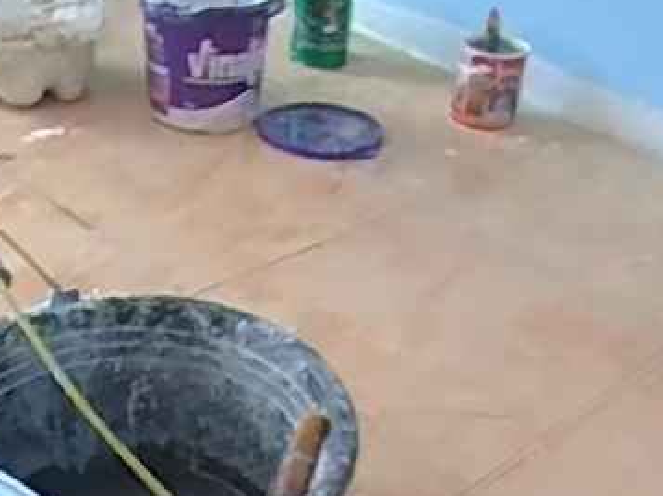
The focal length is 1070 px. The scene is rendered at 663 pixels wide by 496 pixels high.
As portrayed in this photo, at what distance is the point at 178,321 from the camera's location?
826mm

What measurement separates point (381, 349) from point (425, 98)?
76.7 centimetres

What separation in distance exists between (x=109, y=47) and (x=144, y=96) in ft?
0.662

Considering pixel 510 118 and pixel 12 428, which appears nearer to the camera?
pixel 12 428

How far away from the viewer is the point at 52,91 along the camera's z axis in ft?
5.010

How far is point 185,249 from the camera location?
1.229 m

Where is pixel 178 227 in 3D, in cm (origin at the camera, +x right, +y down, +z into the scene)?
(-18.0, -2.4, 126.8)

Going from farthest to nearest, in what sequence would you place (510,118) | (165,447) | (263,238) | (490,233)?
(510,118) > (490,233) > (263,238) > (165,447)

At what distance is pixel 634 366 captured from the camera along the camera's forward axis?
107.1 centimetres

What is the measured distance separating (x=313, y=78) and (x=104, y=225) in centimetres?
61.3

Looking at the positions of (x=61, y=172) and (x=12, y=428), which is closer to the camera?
(x=12, y=428)

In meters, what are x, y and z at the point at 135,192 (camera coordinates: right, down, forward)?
(-0.241, -0.068, 1.329)

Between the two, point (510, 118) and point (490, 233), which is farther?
point (510, 118)

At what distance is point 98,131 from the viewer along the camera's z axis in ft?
4.845

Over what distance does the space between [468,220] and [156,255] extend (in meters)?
0.439

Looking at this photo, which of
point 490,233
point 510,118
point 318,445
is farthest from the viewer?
point 510,118

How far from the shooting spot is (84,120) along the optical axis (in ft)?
4.981

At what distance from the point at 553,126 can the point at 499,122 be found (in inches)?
3.69

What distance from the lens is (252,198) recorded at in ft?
4.330

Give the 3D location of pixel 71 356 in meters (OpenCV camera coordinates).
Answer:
(-0.198, 0.083, 0.816)

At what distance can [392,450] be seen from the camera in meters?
0.985

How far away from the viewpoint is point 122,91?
5.272ft

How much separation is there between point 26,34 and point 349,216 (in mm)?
508
